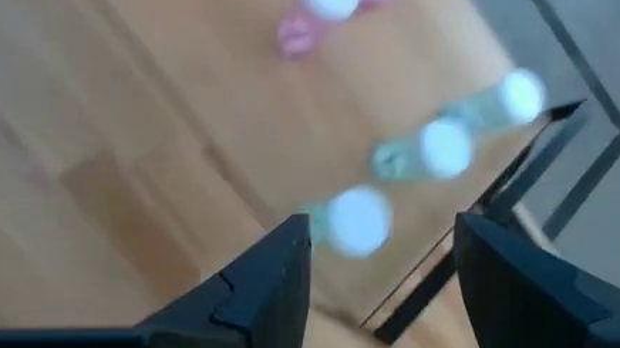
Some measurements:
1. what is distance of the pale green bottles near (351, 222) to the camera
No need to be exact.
0.19 m
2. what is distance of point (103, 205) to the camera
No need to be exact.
0.35 m
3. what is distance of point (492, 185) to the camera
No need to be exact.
0.30 m
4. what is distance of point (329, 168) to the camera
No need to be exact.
0.26 m
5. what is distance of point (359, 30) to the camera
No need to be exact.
0.27 m
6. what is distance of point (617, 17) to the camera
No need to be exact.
1.78 m
